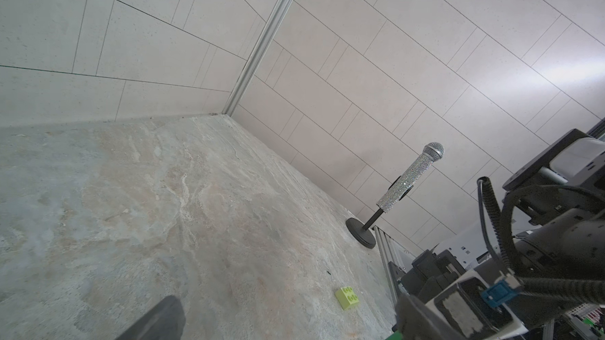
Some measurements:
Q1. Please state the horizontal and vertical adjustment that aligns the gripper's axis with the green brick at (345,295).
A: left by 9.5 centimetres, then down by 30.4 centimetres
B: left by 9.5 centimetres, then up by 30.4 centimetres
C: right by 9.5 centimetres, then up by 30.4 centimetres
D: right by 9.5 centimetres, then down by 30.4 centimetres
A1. D

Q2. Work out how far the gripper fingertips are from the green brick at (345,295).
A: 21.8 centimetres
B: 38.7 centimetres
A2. B

